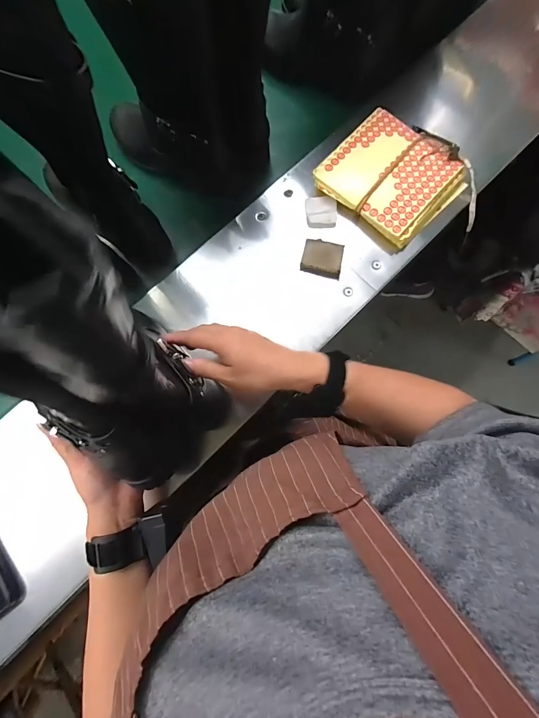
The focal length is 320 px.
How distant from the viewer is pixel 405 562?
6.55 inches

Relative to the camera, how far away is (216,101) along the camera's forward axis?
40.7cm

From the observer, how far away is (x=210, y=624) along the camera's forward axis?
19.6cm

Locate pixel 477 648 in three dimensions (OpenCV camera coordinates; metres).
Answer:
(0.085, 0.119, 0.131)

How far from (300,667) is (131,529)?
0.251 meters

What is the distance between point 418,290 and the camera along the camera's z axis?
1.202 m

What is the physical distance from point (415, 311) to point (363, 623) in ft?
3.833

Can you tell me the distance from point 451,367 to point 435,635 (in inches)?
46.00

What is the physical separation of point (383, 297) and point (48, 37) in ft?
3.807

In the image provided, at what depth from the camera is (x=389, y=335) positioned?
4.144 feet

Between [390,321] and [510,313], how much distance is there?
375mm

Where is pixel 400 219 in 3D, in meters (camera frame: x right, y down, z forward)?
(0.190, -0.203, 0.460)

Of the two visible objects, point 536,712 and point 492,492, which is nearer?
point 536,712

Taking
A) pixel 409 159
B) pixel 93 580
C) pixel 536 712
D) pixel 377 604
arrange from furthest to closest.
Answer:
pixel 409 159 → pixel 93 580 → pixel 377 604 → pixel 536 712

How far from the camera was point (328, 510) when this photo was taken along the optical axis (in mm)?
206

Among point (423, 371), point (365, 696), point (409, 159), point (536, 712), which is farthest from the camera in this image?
point (423, 371)

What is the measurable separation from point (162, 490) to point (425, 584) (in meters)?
0.370

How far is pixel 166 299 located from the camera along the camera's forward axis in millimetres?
666

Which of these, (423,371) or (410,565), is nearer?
(410,565)

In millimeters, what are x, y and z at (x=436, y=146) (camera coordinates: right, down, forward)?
(255, -323, 482)

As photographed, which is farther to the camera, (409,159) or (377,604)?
(409,159)

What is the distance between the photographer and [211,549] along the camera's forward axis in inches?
9.40

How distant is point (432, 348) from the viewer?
1.164 metres
